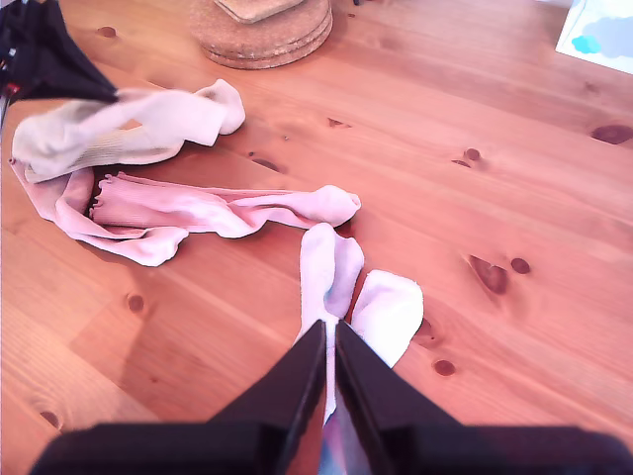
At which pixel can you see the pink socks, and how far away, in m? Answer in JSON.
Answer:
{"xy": [199, 212], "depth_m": 0.388}

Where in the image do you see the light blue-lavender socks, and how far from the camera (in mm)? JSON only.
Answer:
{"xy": [336, 268], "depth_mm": 333}

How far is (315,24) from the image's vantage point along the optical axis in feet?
1.792

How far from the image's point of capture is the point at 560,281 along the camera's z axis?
13.78 inches

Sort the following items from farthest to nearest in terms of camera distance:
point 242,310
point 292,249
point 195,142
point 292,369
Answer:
point 195,142 → point 292,249 → point 242,310 → point 292,369

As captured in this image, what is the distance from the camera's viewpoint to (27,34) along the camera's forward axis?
321 mm

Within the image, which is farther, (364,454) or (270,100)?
(270,100)

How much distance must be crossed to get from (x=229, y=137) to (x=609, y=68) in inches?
16.78

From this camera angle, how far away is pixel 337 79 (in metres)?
0.524

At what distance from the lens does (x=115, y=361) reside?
338mm

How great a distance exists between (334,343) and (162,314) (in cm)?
27.8

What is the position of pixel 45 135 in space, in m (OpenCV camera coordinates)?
(-0.243, -0.092, 0.393)

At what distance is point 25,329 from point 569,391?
40.8cm

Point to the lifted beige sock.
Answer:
(130, 123)

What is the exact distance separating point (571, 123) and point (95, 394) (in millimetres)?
489

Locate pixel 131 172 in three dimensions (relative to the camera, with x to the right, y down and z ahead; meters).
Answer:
(-0.195, -0.068, 0.456)

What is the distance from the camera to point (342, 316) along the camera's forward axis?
0.322 m

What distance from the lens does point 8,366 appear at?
34.1 centimetres

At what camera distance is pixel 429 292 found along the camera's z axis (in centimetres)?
35.2
